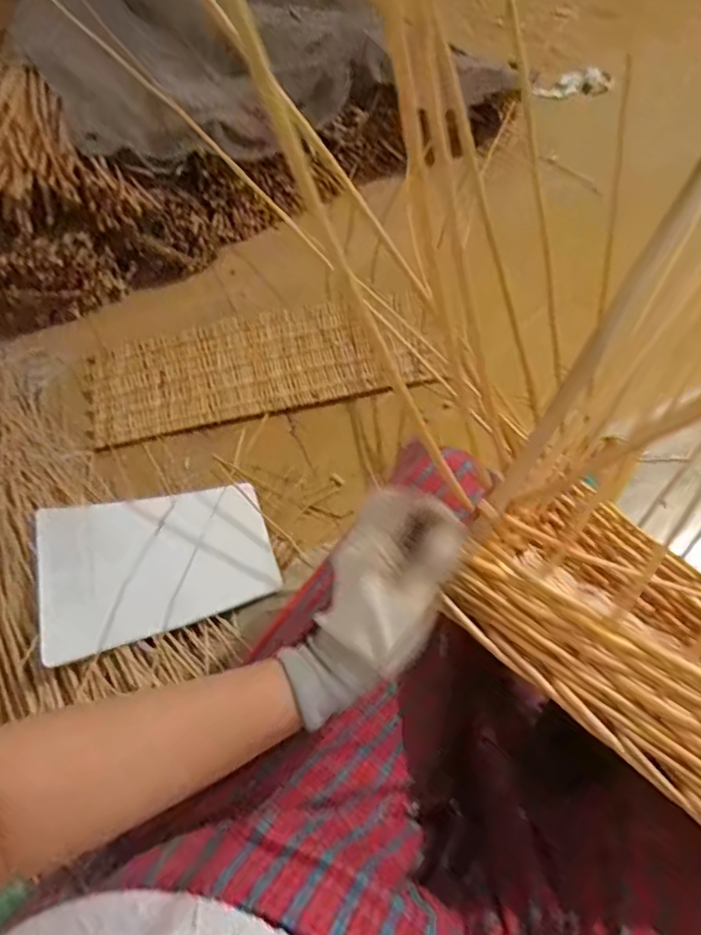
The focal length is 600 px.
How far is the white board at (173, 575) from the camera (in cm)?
94.6
